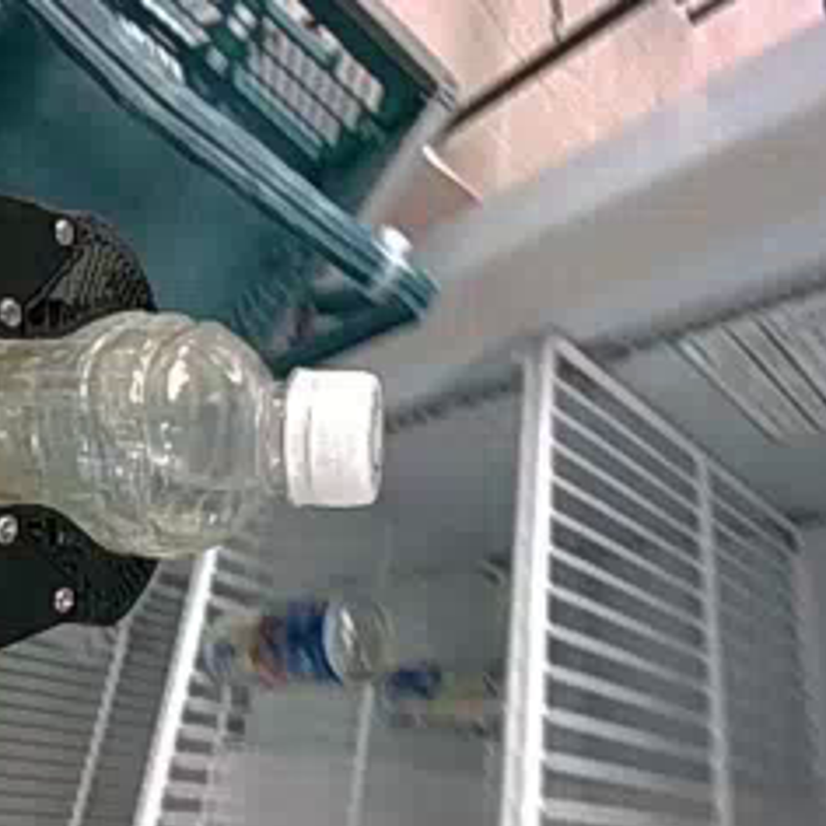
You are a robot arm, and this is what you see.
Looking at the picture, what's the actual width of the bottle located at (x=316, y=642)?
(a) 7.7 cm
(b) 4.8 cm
(b) 4.8 cm
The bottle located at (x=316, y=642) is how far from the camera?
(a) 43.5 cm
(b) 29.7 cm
(a) 43.5 cm
